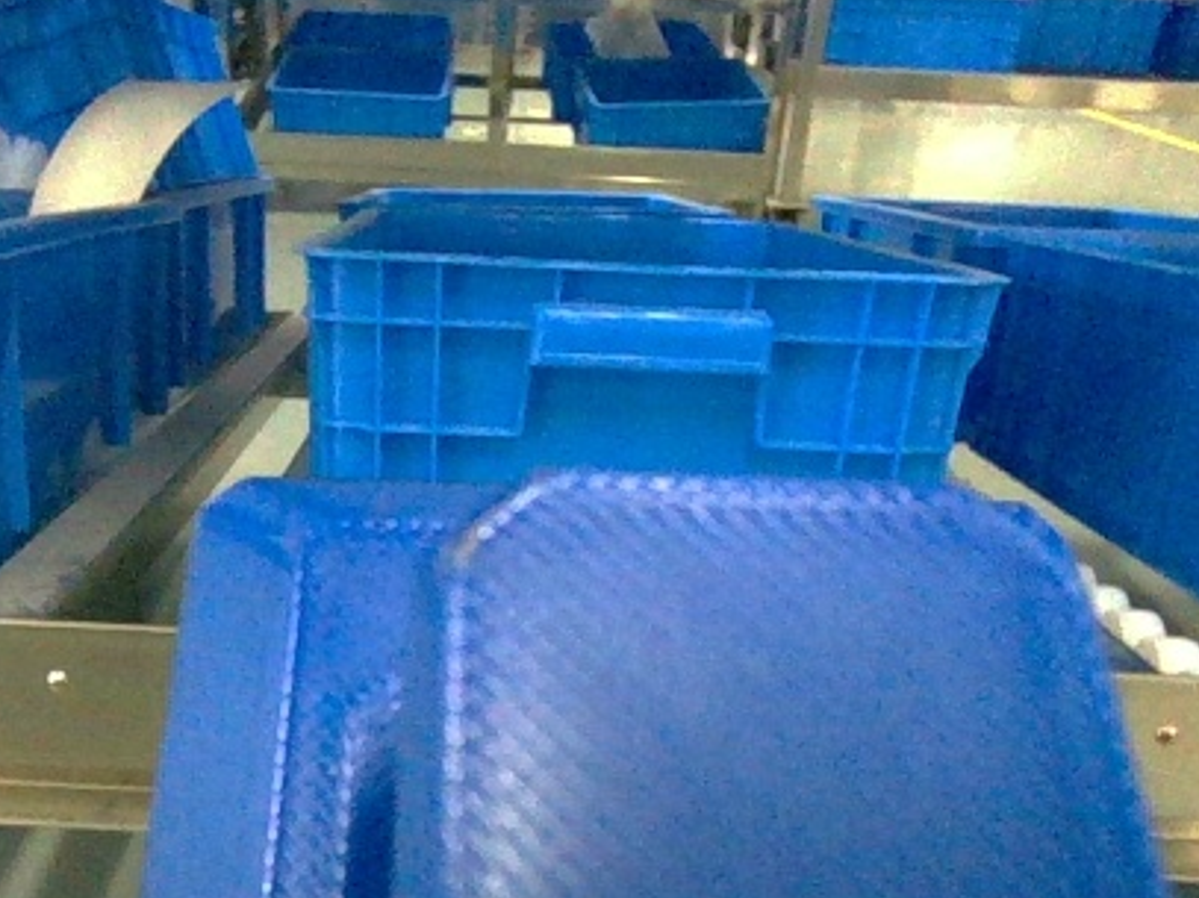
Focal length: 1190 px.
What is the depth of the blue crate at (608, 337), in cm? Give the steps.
Physical span ~ 29.7 cm
Edge pixels: (313, 336), (981, 340)
Span in the image = sqrt((981 - 313)**2 + (340 - 336)**2) = 668 px
Distance from the camera = focal length * physical span / span in the image = 1190 * 29.7 / 668 = 52.9 cm
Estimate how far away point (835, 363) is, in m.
0.525
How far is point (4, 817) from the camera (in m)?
0.511
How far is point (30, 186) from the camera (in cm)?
91.8
